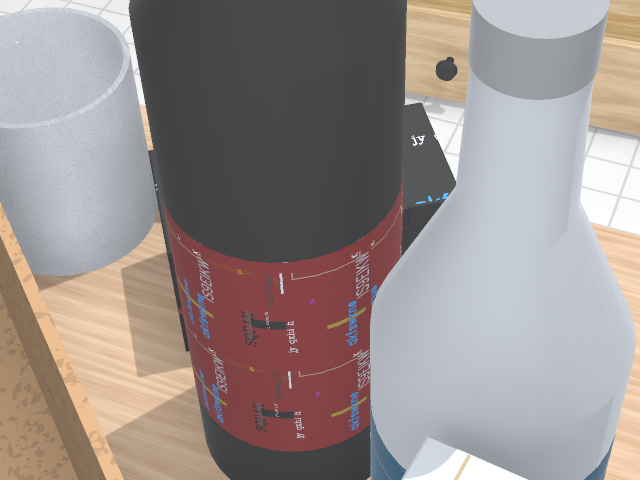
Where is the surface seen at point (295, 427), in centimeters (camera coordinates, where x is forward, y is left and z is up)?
(48.9, 1.0, -7.4)

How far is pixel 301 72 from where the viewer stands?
0.36 m

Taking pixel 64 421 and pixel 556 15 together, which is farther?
pixel 64 421

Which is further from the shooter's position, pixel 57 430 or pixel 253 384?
pixel 57 430

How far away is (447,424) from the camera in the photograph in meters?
0.34

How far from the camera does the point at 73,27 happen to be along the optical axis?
616 mm

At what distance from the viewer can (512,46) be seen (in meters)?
0.27

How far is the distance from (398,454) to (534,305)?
0.07 m

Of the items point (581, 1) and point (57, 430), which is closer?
point (581, 1)

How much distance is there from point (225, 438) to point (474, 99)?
26.7cm

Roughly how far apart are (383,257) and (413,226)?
0.12 m

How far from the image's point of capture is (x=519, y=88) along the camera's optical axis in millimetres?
273

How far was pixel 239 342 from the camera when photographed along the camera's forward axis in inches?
17.92

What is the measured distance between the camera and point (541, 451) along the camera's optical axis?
0.34 metres

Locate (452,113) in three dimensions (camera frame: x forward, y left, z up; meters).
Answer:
(1.611, -0.173, 0.165)

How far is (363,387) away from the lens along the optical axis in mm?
487

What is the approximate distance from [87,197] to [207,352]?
5.86 inches
